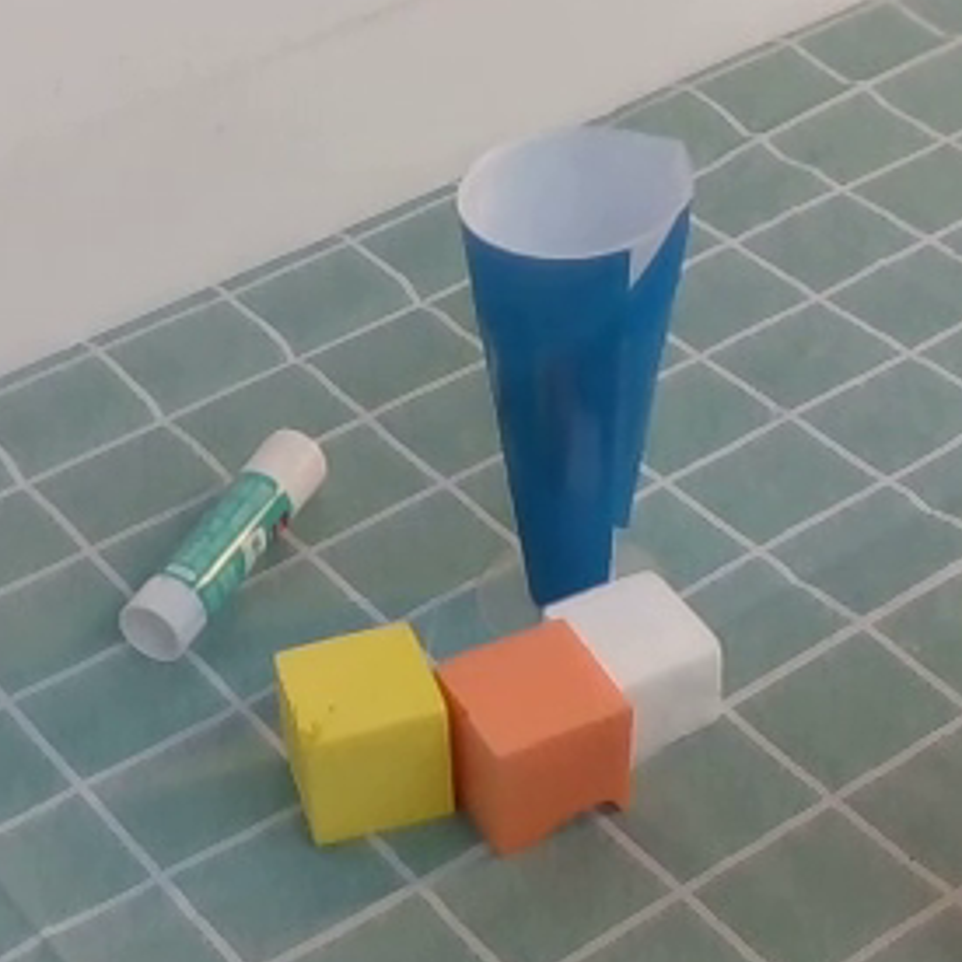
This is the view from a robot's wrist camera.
If the white block at (634, 624) were nudged slightly rightward in the image, would it get farther sideways from the green-and-white tube?
A. yes B. no
=> A
If a hook dragged the green-and-white tube horizontally until it reached the nearer side edge of the picture, would it move left or right?
A. right B. left
=> B
With the gripper at the image centre, which of its sides is less likely to bump the white block at (634, 624), right or left?
A. left B. right
=> A
